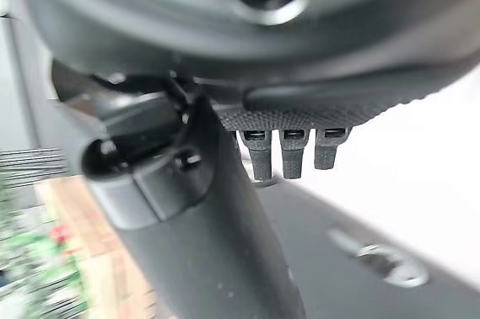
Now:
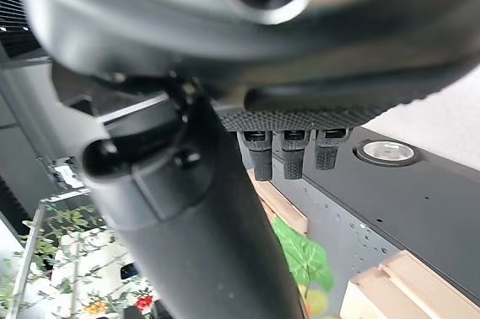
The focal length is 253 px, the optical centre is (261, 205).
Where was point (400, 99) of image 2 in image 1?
on the gripper
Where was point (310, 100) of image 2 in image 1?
on the gripper
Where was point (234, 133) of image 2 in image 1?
on the gripper
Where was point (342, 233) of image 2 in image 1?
hidden
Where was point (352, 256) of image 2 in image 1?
hidden
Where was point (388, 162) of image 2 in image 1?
hidden
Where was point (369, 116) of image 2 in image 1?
on the gripper
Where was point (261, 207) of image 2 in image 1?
on the gripper
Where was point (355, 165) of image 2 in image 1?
hidden
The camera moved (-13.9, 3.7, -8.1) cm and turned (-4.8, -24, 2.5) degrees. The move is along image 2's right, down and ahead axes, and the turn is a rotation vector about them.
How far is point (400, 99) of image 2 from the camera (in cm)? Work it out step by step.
Match in image 1: it moves with the camera, so can't triangulate
Depth ~ 6.2 cm
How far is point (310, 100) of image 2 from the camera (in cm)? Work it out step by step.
Match in image 1: it moves with the camera, so can't triangulate
Depth ~ 6.0 cm
